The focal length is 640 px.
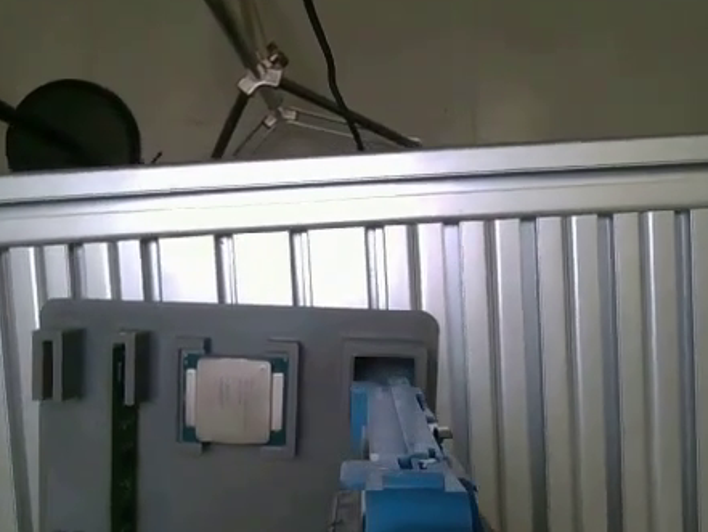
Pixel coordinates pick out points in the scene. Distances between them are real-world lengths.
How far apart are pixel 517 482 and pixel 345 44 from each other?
1005 millimetres

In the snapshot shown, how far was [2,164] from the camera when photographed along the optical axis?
3.919 ft

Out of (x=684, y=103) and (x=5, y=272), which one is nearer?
(x=5, y=272)

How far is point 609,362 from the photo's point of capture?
1.099 feet

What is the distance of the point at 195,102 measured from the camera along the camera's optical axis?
119.2 cm

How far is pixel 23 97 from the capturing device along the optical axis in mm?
1202

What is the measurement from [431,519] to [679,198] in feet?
0.94

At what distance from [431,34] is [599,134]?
13.86 inches

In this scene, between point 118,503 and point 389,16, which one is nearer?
point 118,503

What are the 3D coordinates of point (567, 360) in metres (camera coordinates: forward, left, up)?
(0.334, -0.113, -0.050)

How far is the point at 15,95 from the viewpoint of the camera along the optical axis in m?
1.21

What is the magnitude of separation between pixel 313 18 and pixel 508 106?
0.38m

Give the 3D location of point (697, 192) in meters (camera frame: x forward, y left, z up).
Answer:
(0.341, -0.183, 0.039)

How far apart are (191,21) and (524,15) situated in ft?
1.99

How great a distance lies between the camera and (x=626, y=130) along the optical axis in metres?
1.16

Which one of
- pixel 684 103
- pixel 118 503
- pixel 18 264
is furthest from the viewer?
pixel 684 103

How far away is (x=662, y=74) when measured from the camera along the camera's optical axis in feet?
3.83

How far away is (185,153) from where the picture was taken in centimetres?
118.4

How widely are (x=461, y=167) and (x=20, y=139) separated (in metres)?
1.07

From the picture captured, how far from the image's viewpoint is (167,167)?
343 mm

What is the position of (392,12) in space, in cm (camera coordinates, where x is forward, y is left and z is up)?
(119.0, -7.0, 45.7)

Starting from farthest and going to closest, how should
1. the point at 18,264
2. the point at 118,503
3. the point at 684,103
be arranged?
the point at 684,103, the point at 18,264, the point at 118,503

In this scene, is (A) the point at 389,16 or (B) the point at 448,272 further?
(A) the point at 389,16
